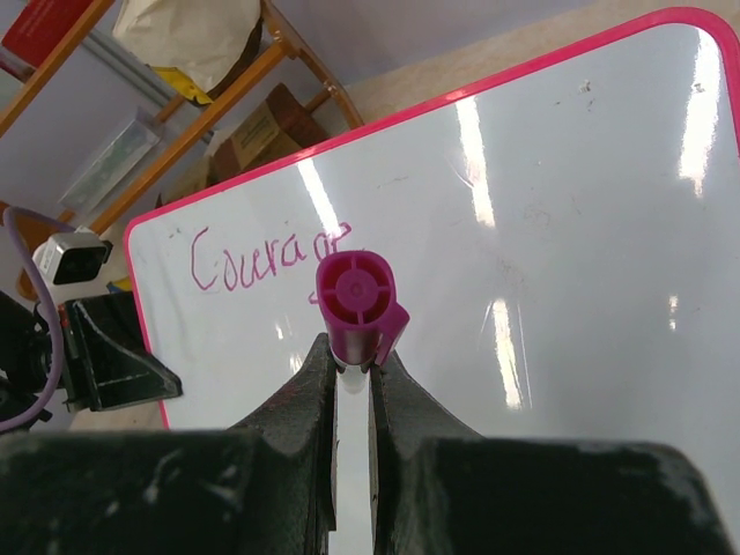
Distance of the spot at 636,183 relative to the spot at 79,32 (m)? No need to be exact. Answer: I get 0.53m.
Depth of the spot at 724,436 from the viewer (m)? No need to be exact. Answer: I'd say 0.18m.
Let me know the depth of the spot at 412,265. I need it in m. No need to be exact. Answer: Estimated at 0.25m.
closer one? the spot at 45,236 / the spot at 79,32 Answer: The spot at 79,32 is closer to the camera.
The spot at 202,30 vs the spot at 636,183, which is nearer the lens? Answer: the spot at 636,183
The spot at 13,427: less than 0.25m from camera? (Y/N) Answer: N
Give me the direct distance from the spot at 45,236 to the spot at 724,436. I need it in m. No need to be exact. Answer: The distance is about 0.81m.
